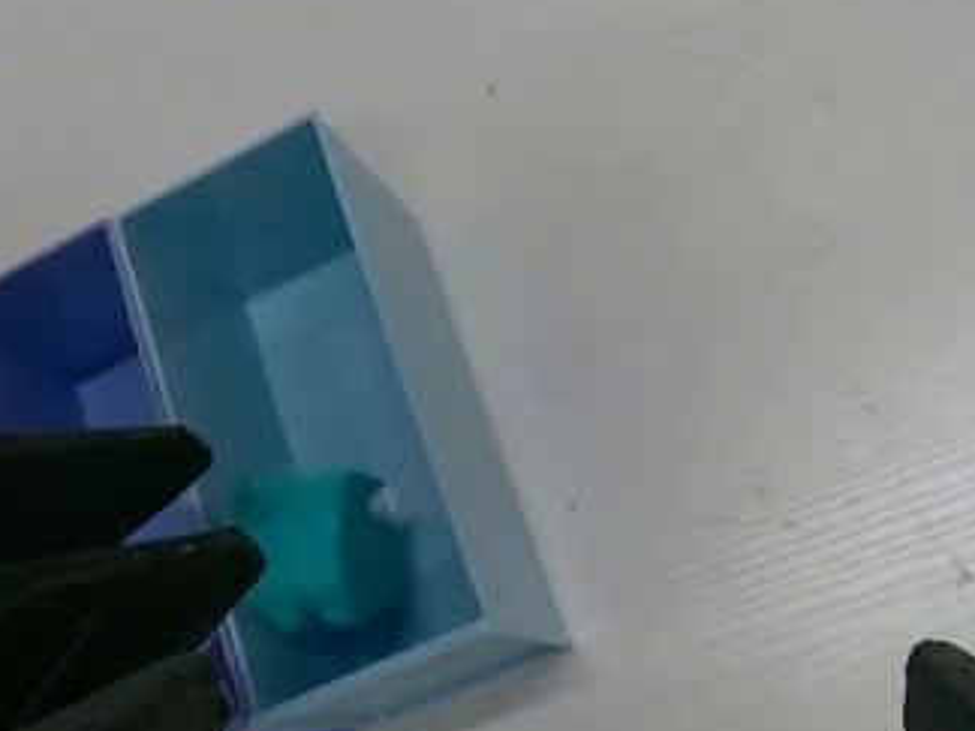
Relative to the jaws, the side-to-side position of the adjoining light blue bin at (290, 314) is 104 mm left.
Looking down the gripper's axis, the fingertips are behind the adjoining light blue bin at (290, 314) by 246 mm.
